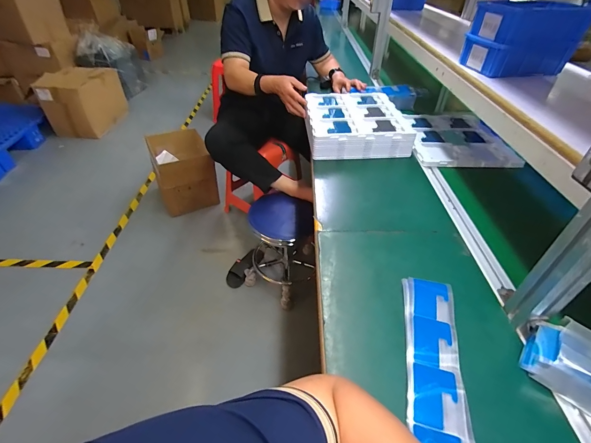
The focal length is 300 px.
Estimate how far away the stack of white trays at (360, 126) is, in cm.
93.1
